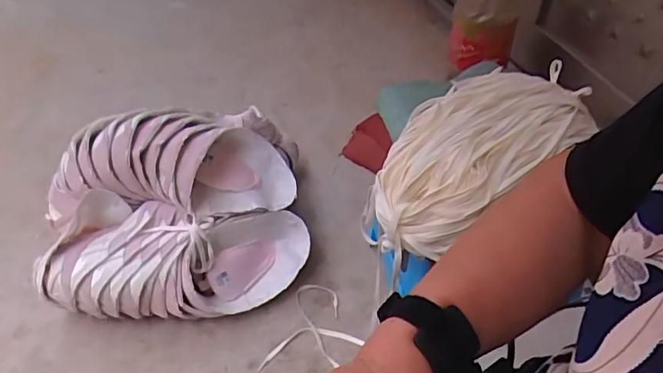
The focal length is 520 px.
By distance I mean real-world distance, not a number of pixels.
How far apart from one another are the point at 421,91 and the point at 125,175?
1.629 ft

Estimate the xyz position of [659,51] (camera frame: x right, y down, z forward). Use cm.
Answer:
(63.1, -26.0, 98.1)

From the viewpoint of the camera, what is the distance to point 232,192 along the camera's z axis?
0.893m

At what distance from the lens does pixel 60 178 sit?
0.875 metres

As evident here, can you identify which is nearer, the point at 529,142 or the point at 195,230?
the point at 529,142

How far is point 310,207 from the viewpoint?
108.4cm

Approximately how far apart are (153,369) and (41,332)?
217 millimetres

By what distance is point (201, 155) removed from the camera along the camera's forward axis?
33.76 inches

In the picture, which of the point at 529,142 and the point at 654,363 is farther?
the point at 529,142

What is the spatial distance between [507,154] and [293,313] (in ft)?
1.529

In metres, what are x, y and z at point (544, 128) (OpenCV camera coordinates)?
(0.277, -0.075, 0.670)

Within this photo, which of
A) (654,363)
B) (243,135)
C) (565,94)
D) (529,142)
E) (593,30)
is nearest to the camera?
(654,363)

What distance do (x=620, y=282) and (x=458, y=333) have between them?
0.100 meters

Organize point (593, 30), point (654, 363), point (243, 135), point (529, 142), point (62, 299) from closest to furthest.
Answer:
point (654, 363) → point (529, 142) → point (62, 299) → point (243, 135) → point (593, 30)

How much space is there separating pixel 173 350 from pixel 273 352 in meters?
0.166

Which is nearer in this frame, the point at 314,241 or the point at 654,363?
the point at 654,363

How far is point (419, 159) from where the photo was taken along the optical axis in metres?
0.660

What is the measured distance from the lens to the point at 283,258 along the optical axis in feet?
3.027

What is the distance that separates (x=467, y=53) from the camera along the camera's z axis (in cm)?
127.0

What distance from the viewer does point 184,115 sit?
0.903m

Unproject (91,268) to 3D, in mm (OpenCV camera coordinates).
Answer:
(-364, 124, 801)

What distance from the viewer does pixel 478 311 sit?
0.317 metres

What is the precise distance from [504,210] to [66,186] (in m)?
0.760
